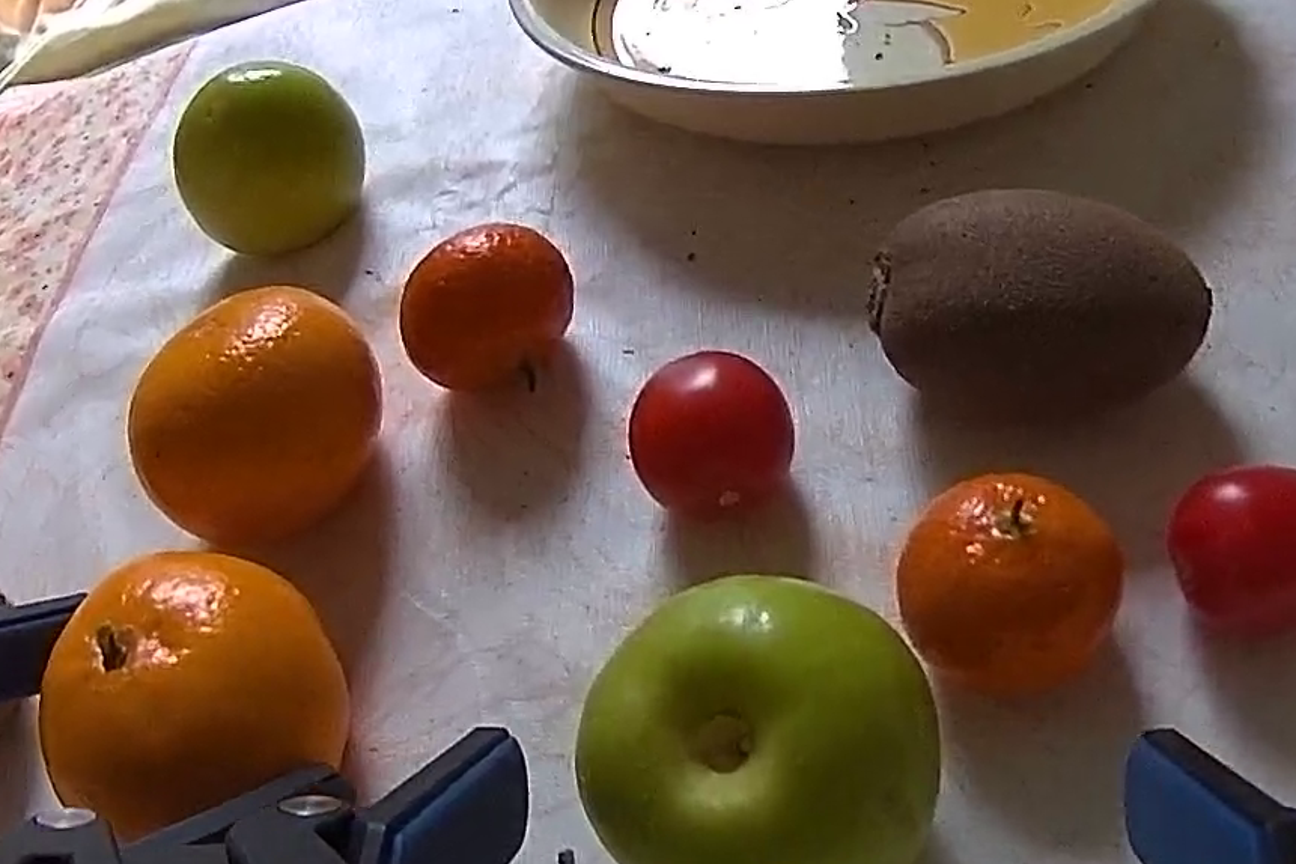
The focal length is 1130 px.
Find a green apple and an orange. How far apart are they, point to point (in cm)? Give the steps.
Green apple: at (754, 739), depth ~ 14.7 cm
Orange: at (194, 679), depth ~ 16.2 cm
Difference in the image plane ~ 9.4 cm
Depth difference = 16.2 - 14.7 = 1.5 cm
Straight-line distance = sqrt(difference in the image plane**2 + depth difference**2) = sqrt(9.4**2 + 1.5**2) = 9.5 cm
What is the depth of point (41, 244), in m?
0.322
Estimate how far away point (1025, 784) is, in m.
0.182
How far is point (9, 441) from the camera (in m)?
0.267
